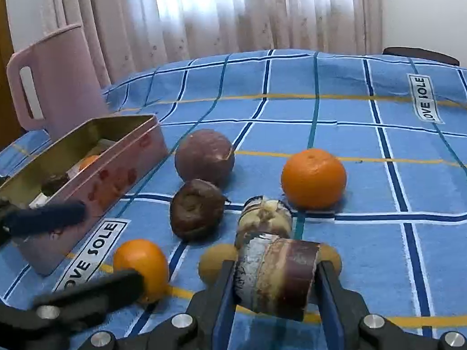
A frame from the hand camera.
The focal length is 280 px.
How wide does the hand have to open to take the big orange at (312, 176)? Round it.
5 cm.
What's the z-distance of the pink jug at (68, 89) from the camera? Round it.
38 cm.
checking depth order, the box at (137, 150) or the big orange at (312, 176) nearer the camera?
The big orange.
